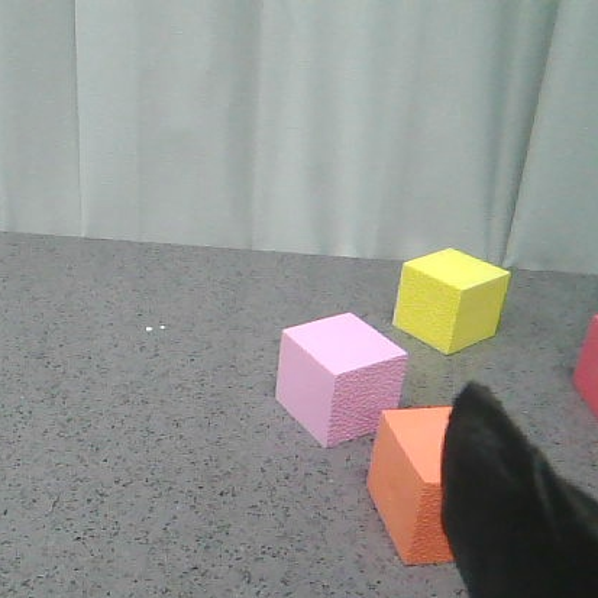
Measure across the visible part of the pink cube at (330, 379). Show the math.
Real span ≈ 8.2 cm
Opposite edges: (296, 418), (374, 329)
Span in the image = √((374 − 296)² + (418 − 329)²) = 118 px
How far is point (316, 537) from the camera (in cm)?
40.4
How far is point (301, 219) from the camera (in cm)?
74.1
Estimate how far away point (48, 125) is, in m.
0.716
